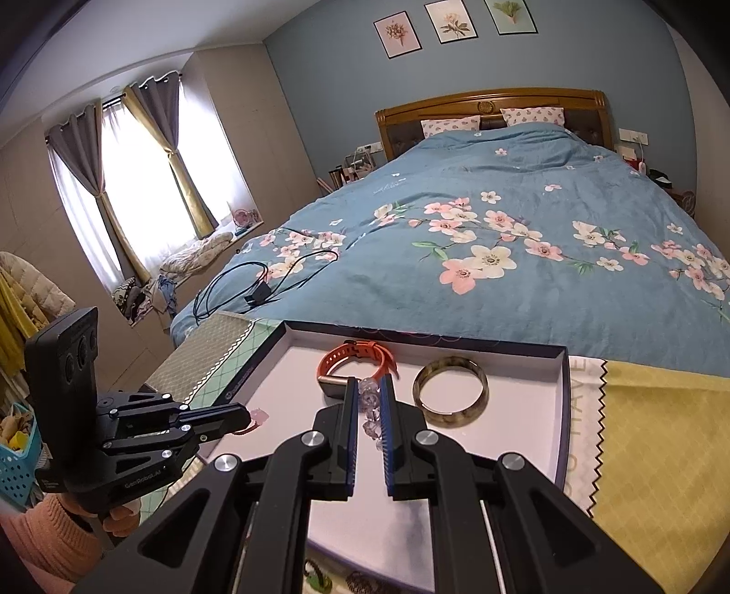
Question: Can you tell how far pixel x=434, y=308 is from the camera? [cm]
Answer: roughly 42.4 cm

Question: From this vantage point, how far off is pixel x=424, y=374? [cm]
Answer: roughly 23.5 cm

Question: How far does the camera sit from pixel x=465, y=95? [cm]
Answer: roughly 146.2 cm

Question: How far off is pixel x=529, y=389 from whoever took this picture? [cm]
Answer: roughly 19.5 cm

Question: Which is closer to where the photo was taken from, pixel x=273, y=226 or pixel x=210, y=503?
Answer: pixel x=210, y=503

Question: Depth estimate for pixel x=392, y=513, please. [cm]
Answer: roughly 15.6 cm

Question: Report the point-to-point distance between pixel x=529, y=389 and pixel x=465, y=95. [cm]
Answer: roughly 216.4 cm

